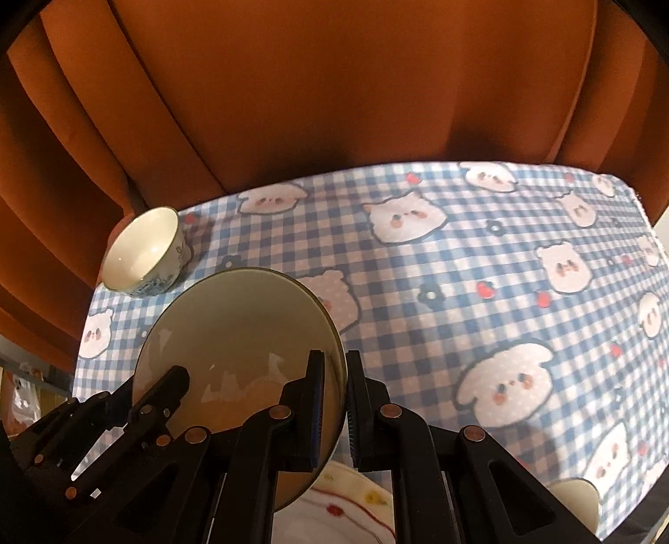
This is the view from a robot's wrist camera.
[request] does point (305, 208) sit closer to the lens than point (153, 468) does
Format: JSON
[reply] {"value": false}
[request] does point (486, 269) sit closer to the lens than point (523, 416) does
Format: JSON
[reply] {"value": false}
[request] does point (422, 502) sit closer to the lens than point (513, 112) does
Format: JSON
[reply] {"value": true}
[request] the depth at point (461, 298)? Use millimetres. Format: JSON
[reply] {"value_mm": 253}
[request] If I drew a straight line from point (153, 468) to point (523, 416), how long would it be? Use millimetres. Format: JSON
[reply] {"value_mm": 272}
